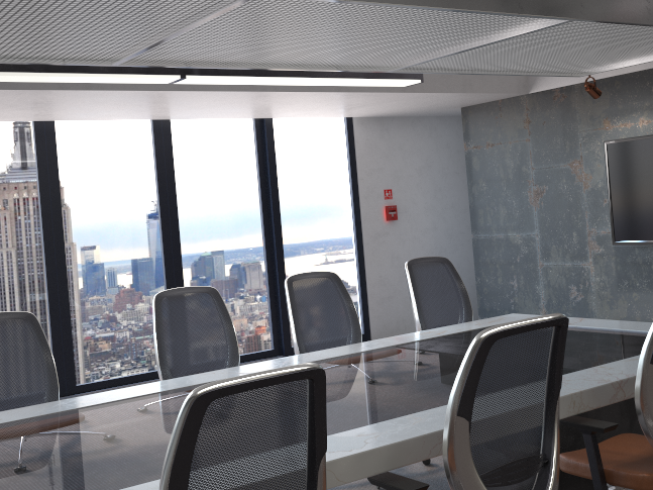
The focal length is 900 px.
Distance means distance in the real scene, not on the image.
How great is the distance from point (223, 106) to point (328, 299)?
302 centimetres

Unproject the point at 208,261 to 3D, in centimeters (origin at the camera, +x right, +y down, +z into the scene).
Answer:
(-119, 16, 908)

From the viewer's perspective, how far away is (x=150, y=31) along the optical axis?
3.56m

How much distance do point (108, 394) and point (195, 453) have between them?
2202 mm

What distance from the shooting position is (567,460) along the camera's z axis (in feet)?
11.9

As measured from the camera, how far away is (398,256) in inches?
407

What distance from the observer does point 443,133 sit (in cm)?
1075

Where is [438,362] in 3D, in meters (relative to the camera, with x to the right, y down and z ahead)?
(0.56, 0.58, 4.46)

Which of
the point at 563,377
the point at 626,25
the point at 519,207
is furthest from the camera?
the point at 519,207

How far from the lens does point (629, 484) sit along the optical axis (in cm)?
340

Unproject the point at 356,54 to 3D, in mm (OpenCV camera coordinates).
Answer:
(153, -962, 4473)

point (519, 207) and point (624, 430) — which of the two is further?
point (519, 207)

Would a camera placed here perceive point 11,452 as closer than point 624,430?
Yes

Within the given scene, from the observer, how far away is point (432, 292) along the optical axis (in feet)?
19.7

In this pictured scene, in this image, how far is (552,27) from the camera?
419 cm

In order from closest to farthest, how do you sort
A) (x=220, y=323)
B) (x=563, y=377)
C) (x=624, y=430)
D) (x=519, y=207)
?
(x=563, y=377) → (x=624, y=430) → (x=220, y=323) → (x=519, y=207)

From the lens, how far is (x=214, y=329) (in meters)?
5.17

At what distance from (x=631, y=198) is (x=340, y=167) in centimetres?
329

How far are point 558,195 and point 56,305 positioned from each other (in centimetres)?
488

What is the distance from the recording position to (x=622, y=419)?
15.3 ft

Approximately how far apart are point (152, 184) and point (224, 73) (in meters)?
3.16

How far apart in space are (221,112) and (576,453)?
552 cm

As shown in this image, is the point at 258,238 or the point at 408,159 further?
the point at 408,159
